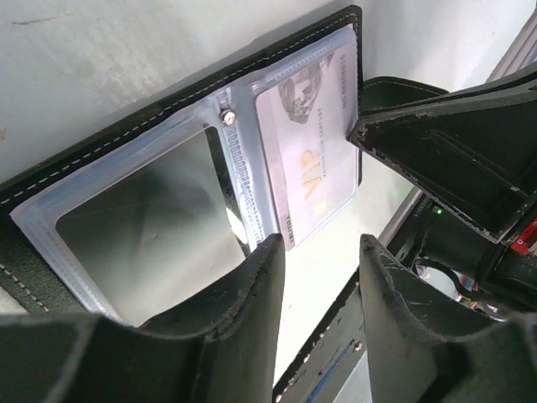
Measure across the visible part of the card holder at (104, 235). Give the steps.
Actual size: about 14.8 cm
Edge pixels: (2, 286), (357, 107)
Size in pixels = sqrt((357 - 2)^2 + (286 - 107)^2) = 398 px
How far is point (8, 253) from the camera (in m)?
0.101
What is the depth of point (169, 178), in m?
0.129
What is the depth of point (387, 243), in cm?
33.0
